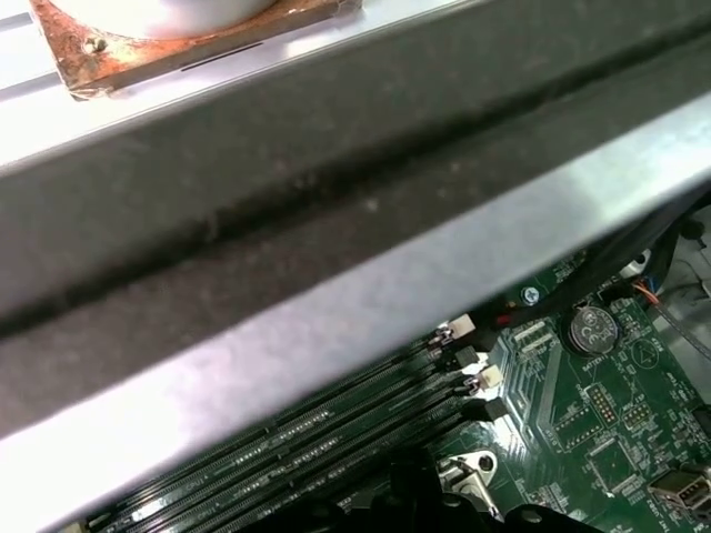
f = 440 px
Say whether the point at column 416, row 391 is located less than 10 inches from the camera that shot this. True or false?
Answer: True
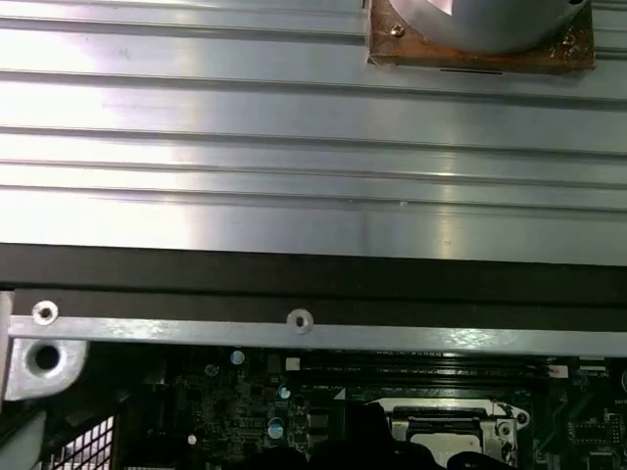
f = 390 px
Say whether the point at column 72, row 320 is located less than 2.3 inches from the camera that shot this. True or false?
Answer: False
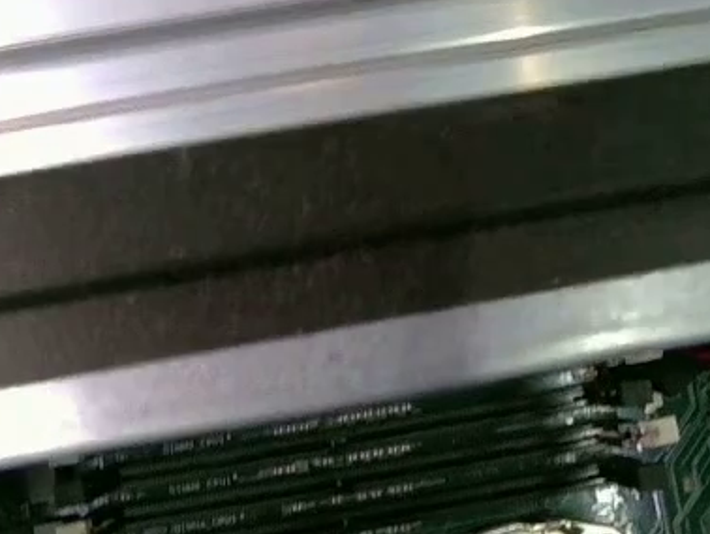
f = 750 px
Say whether the point at column 645, row 62 is located less than 20 inches from the camera that shot this. True or false?
Answer: True
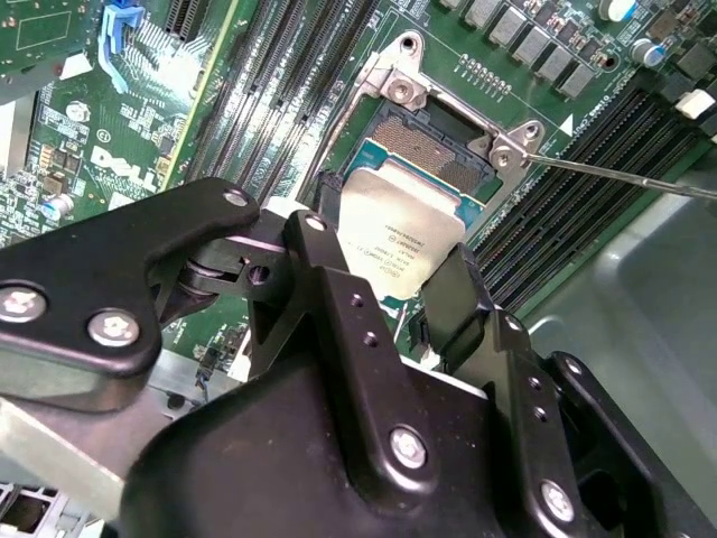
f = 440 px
Say whether the point at column 134, row 252 is located less than 2 inches from the camera that shot this. True or false?
Answer: False
